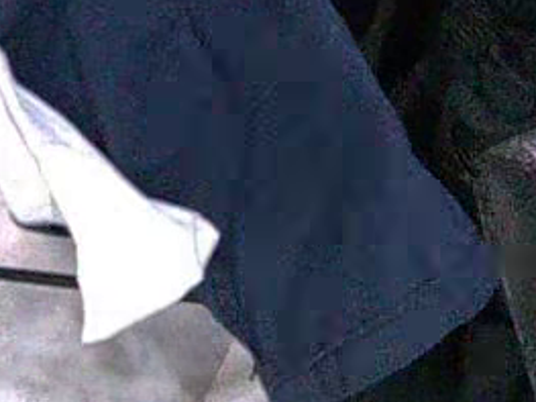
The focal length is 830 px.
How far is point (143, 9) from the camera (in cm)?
33.6
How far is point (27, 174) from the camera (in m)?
0.36
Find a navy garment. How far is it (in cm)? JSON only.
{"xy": [157, 3], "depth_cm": 33.6}
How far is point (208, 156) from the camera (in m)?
0.35
